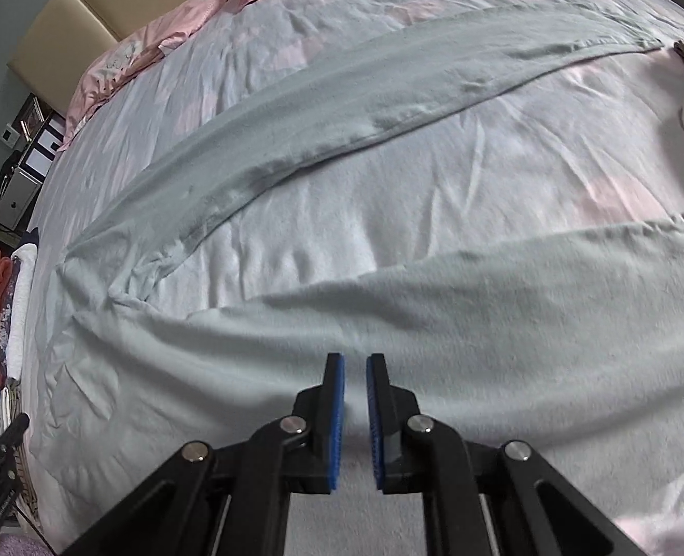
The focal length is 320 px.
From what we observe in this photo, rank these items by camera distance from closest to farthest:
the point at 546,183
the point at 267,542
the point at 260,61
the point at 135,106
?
the point at 267,542
the point at 546,183
the point at 260,61
the point at 135,106

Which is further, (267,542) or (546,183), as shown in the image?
(546,183)

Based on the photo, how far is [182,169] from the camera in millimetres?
275

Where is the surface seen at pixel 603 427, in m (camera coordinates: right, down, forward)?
(0.115, 0.067, 0.094)

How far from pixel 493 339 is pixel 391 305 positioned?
5.0 cm

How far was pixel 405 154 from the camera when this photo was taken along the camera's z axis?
0.188m

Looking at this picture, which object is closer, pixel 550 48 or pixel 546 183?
pixel 546 183

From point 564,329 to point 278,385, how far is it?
14.4 centimetres

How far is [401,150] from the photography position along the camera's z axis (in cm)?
19.1

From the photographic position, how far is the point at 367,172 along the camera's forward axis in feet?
0.638

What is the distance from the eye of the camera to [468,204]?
15.9 centimetres

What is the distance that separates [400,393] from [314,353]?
7.1 cm

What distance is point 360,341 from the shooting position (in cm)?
15.2

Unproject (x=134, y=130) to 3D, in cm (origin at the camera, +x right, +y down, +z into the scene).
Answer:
(-35.2, -24.7, 41.1)

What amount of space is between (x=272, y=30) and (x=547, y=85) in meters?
0.391

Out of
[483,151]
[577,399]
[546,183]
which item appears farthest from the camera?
[483,151]

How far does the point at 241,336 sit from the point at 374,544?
0.437ft

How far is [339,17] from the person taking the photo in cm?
30.8

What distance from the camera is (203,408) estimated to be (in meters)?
0.170

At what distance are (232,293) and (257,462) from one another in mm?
150

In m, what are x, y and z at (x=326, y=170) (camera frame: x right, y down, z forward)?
(-0.011, -0.073, 0.209)

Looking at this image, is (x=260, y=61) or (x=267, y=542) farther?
(x=260, y=61)

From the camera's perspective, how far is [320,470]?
0.218 ft
